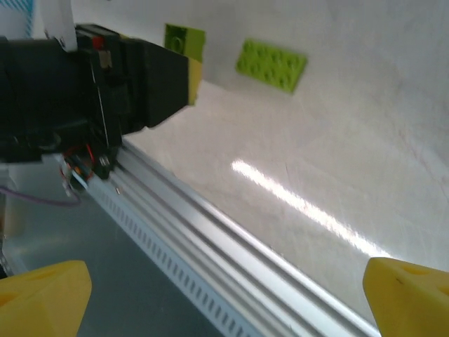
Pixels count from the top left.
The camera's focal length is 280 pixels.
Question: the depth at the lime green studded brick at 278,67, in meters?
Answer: 0.24 meters

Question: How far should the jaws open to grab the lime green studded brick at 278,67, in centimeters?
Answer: 3 centimeters

